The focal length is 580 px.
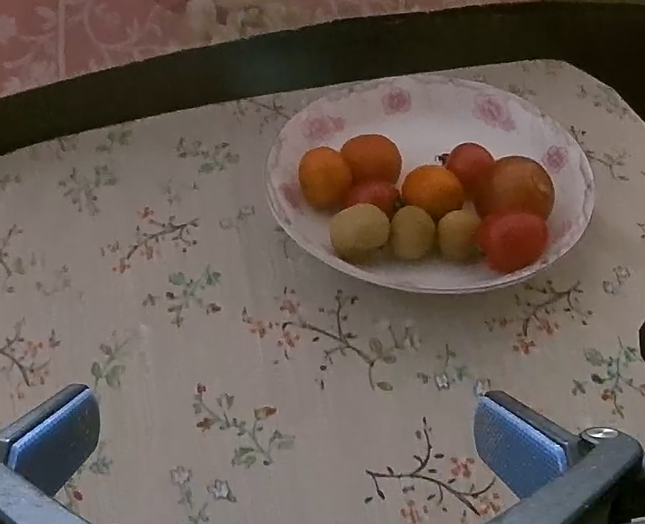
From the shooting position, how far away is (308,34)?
39.9 cm

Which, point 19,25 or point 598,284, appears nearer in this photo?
point 598,284

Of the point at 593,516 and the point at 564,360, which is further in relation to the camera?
the point at 564,360

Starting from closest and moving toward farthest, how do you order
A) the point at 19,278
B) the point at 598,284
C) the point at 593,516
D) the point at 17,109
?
the point at 593,516 → the point at 598,284 → the point at 19,278 → the point at 17,109

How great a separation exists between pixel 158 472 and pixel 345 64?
0.31m

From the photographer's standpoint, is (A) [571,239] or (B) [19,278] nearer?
(A) [571,239]

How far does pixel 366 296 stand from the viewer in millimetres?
296

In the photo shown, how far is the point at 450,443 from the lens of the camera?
0.24 metres

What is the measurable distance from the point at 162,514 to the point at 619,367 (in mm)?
220

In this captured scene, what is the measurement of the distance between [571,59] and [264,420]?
39.1 centimetres

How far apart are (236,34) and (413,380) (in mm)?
266

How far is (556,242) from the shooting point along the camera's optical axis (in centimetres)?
28.0

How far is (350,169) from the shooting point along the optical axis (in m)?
0.32

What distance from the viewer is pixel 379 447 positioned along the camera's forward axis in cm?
24.1

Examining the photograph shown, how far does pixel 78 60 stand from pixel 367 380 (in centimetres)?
29.8

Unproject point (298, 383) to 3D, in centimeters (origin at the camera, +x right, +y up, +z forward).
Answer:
(-1.1, -5.6, 26.5)

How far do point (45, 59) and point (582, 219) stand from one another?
365mm

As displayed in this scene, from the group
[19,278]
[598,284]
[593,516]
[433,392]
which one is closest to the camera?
[593,516]

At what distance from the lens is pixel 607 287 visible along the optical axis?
11.35 inches

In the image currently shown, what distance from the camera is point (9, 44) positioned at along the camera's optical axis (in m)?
0.36

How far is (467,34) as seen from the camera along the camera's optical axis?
0.42 m

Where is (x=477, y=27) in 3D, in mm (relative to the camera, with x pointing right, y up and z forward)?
(120, 179, 414)

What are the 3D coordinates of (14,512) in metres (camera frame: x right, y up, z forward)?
(-0.042, -0.035, 0.068)
